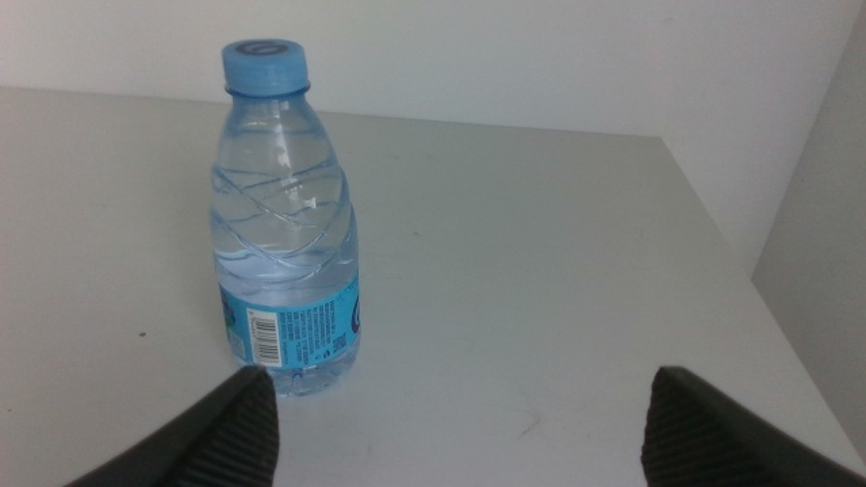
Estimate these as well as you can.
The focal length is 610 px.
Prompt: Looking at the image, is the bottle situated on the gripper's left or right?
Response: left

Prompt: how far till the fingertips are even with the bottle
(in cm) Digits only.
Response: 13.8

